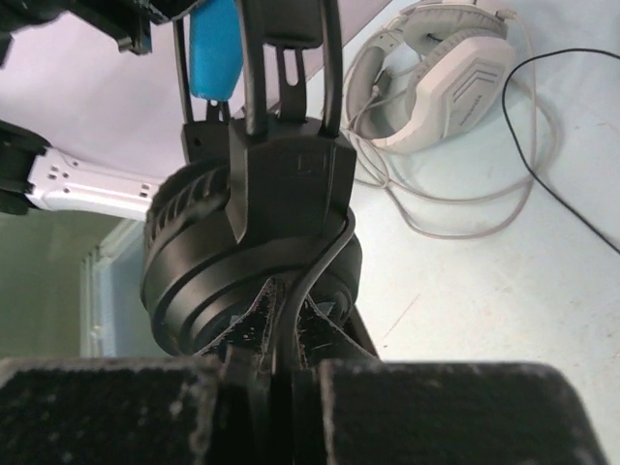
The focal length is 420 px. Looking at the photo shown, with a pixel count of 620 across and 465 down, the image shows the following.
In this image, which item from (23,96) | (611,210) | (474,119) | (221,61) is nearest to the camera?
(221,61)

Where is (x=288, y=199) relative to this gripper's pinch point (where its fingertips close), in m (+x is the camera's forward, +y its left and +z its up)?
(0.000, -0.002, 0.030)

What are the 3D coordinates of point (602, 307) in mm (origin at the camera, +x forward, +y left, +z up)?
(362, -245, -63)

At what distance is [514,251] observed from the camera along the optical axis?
418 millimetres

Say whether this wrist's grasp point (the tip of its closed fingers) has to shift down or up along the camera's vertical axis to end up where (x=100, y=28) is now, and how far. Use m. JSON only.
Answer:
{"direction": "up", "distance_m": 0.126}

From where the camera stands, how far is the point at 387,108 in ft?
1.87

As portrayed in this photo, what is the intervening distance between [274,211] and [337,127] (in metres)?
0.04

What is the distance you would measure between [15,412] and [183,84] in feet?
0.88

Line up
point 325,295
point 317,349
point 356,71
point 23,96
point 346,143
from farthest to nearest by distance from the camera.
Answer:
point 23,96, point 356,71, point 325,295, point 346,143, point 317,349

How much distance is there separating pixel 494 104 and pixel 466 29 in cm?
9.6

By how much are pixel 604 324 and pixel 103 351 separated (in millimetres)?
808

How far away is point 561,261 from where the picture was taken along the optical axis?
39.1cm

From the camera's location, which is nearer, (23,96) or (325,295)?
(325,295)

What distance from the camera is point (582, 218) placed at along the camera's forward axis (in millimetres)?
392

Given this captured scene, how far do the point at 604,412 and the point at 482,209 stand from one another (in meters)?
0.20

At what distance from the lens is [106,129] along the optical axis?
2.375 feet

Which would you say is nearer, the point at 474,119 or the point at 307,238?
the point at 307,238

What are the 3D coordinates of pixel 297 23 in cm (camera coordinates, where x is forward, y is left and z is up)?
(14.9, 0.5, 7.5)

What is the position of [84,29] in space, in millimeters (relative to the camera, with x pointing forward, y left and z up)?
(590, 332, 299)

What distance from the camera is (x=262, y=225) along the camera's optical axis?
5.94 inches

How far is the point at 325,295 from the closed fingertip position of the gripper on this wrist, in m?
0.03

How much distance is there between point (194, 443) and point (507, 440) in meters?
0.02

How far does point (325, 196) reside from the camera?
0.15 metres

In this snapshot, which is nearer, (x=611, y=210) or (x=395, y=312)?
(x=611, y=210)

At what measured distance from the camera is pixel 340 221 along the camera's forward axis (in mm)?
165

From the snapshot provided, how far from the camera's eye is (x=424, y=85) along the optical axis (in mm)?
430

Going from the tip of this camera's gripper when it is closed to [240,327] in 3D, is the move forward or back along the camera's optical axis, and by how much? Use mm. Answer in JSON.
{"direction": "back", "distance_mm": 55}
